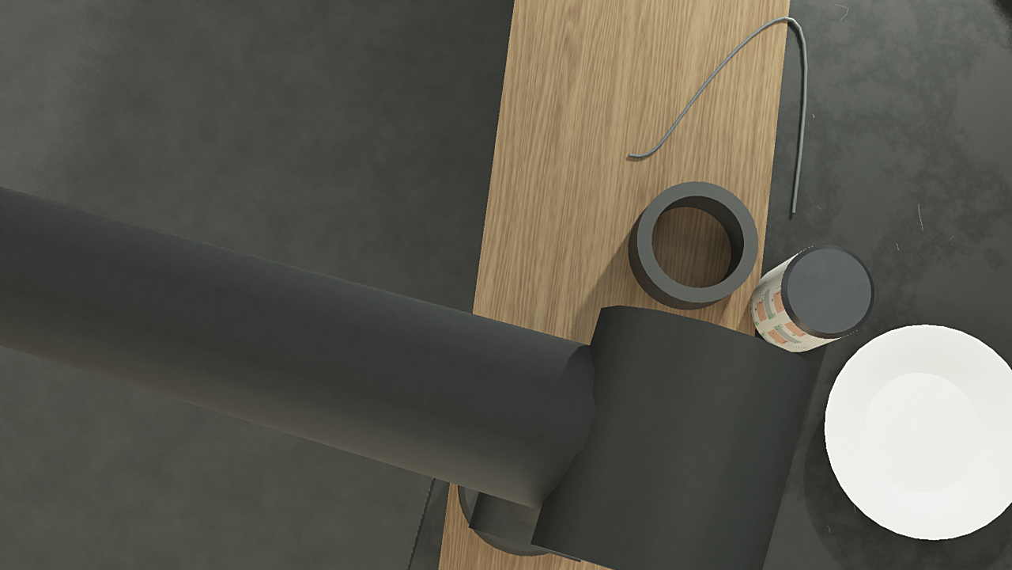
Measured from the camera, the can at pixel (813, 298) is 1.2 metres away.
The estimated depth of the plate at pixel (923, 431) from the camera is 1.3 metres.
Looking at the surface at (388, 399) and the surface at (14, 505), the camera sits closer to the surface at (388, 399).
